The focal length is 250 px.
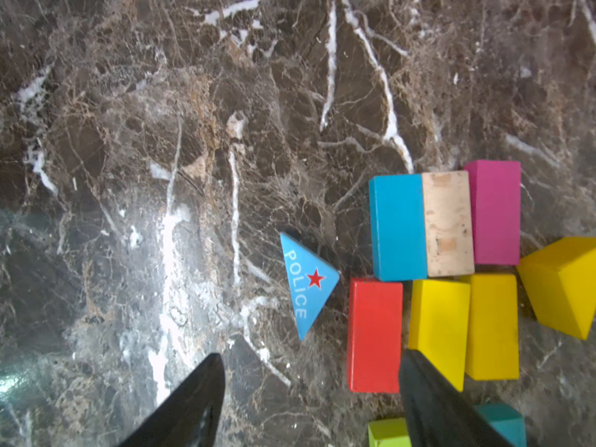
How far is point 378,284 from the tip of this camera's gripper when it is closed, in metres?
0.069

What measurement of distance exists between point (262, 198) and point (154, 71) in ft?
0.339

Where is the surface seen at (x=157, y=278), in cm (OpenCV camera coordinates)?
(-8.8, 3.2, 16.4)

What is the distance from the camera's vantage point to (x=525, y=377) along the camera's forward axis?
0.521 feet

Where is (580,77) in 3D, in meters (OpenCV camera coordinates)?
(0.199, -0.096, 0.162)

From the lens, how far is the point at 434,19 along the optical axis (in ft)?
0.540

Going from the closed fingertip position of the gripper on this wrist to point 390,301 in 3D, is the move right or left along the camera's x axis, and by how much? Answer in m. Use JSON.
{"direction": "right", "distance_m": 0.049}

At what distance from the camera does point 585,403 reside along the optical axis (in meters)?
0.157

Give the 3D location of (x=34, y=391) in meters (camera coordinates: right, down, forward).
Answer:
(-0.160, 0.096, 0.164)

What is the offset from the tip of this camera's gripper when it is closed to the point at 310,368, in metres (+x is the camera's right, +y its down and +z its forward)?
(0.001, 0.037, 0.066)

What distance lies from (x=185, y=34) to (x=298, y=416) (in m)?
0.241

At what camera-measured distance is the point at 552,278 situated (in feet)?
0.447

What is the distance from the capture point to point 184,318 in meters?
0.163

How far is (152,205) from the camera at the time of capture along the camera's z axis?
0.165 metres

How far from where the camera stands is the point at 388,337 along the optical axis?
14.6 cm

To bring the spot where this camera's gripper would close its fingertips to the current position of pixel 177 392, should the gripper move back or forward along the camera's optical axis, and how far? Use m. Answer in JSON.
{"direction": "back", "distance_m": 0.020}

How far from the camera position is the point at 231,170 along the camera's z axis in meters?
0.165

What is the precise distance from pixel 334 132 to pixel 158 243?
0.431 ft

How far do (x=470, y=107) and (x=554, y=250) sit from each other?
10.2 centimetres

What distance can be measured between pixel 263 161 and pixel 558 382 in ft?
0.791

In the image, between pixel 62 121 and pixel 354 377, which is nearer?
pixel 354 377

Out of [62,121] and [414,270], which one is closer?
[414,270]

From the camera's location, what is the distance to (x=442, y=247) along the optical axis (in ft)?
0.484

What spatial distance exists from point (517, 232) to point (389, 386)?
118 mm
